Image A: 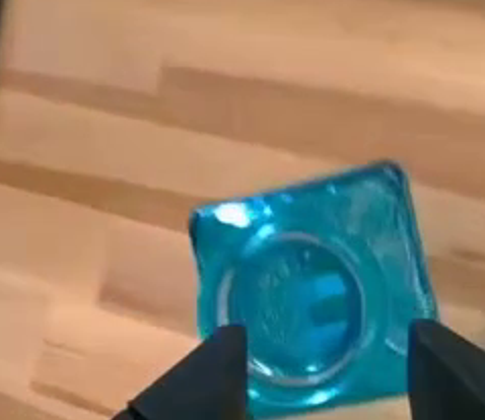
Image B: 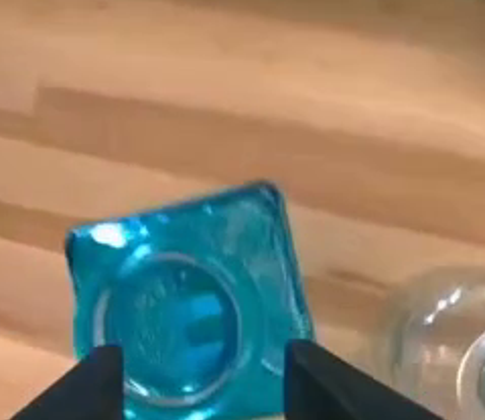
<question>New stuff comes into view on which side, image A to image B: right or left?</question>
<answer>right</answer>
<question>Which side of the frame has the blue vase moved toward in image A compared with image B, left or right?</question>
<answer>right</answer>
